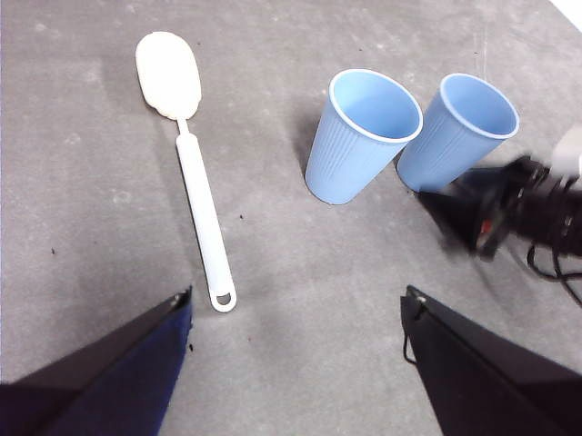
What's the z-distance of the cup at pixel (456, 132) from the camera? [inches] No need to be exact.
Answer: 15 inches
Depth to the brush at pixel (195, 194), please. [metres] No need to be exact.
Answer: 0.35 metres
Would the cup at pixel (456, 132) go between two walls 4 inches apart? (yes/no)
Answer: yes
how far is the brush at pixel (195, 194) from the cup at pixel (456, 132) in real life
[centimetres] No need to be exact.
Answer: 24 centimetres
